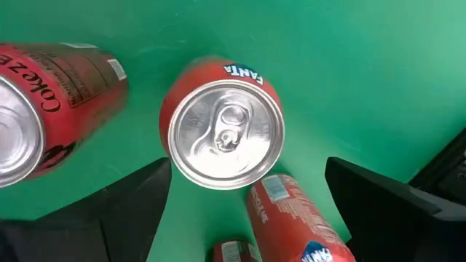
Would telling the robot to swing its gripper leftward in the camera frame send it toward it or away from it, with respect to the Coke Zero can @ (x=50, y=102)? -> toward it
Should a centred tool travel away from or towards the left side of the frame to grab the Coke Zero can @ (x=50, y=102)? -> towards
